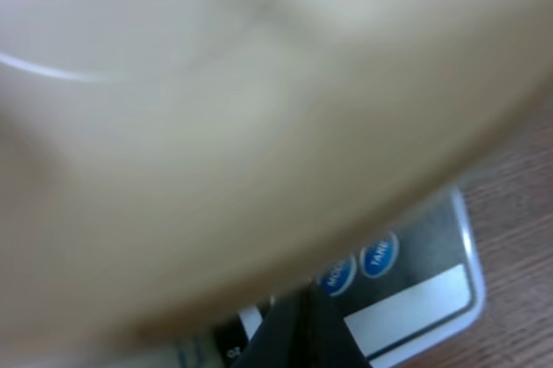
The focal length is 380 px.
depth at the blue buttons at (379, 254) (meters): 0.12
